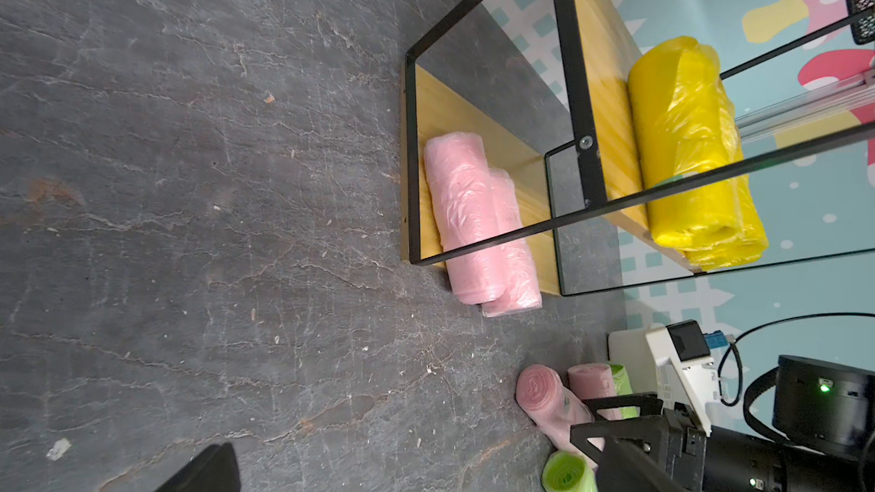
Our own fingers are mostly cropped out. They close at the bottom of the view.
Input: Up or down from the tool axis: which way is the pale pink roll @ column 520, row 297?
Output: Move down.
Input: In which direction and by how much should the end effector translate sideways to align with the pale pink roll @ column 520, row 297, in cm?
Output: That's 10.2 cm to the right.
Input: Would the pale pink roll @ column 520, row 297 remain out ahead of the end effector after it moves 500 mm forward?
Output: no
